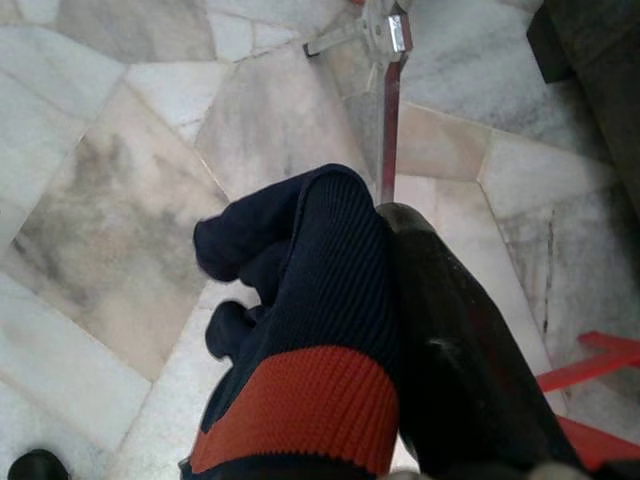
Please report the distance between the lens and the point at column 382, row 235. I need it in cm. 7.2cm
Is the point at column 106, row 446 or is the point at column 587, row 191 the farther one from the camera? the point at column 587, row 191
which one closer to camera, the point at column 63, row 409 or the point at column 439, row 162? the point at column 63, row 409
depth of the point at column 30, row 405
I need it in cm. 60.4cm
